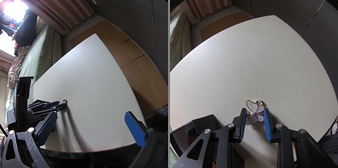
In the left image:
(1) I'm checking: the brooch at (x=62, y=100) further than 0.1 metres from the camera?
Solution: yes
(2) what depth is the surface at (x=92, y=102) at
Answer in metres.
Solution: 0.195
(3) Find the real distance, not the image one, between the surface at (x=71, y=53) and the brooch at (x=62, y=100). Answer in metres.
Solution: 0.183
